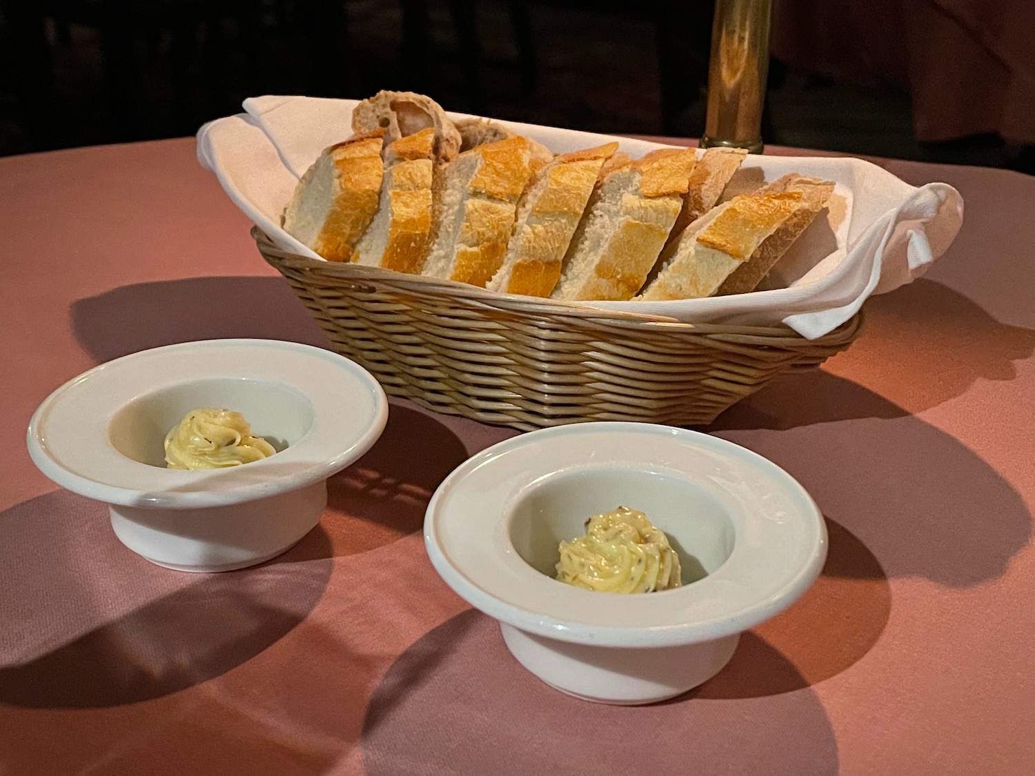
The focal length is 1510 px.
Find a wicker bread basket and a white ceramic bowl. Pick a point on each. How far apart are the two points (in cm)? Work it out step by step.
Wicker bread basket: at (541, 347), depth ≈ 56.3 cm
White ceramic bowl: at (679, 498), depth ≈ 50.2 cm
Offset across the image ≈ 6.8 cm
Depth offset = 56.3 − 50.2 = 6.1 cm
Total distance = √(offset across the image² + depth offset²) = √(6.8² + 6.1²) = 9.1 cm
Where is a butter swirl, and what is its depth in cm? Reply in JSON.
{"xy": [620, 556], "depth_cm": 47.4}
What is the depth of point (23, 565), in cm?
52.8
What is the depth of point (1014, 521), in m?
0.55
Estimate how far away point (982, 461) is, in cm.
58.7
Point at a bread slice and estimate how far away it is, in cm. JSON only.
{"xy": [737, 238], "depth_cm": 56.7}
